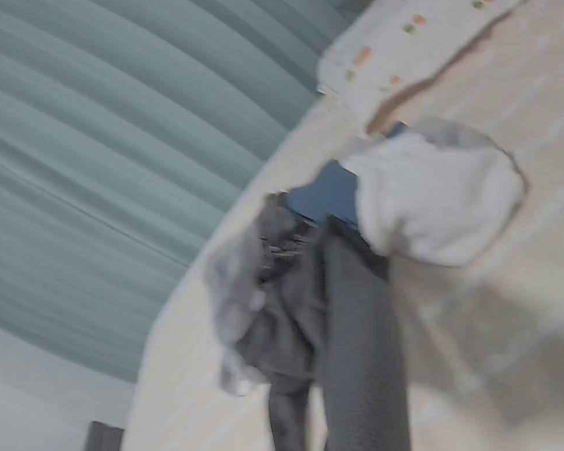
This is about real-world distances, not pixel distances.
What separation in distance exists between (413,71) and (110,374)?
318.6 centimetres

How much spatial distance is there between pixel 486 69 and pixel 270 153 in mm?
1219

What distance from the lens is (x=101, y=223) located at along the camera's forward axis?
1.69 meters

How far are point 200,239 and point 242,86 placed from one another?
0.86 meters

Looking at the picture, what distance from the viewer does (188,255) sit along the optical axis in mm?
1826

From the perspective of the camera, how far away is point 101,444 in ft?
6.27

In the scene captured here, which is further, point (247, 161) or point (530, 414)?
point (247, 161)

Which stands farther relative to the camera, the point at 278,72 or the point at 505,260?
the point at 278,72

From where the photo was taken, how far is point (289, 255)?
424 millimetres

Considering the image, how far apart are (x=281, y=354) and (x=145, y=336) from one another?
2275 millimetres

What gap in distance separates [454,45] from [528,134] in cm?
28.5

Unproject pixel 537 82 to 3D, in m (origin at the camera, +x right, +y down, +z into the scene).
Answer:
(0.287, -0.193, 0.275)

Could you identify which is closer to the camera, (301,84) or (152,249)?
(301,84)

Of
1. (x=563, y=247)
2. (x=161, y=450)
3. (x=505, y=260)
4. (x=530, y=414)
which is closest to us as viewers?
(x=530, y=414)

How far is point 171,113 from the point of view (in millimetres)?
1420

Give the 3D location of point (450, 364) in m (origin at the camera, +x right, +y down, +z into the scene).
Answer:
(0.130, 0.103, 0.190)

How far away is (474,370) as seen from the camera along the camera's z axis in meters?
0.17

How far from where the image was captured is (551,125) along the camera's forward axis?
22.9cm

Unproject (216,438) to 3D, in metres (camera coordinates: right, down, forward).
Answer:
(-0.126, 0.348, 0.423)

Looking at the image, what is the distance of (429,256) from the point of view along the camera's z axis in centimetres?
25.7

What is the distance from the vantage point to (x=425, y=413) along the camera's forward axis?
0.594ft

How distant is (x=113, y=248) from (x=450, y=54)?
190.4 cm

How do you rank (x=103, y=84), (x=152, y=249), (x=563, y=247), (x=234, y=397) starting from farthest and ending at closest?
(x=152, y=249), (x=103, y=84), (x=234, y=397), (x=563, y=247)
